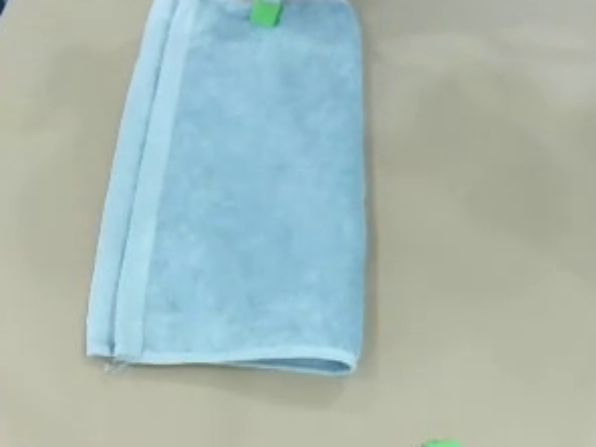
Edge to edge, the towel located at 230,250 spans 7 inches.
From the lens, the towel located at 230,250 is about 19 inches away.
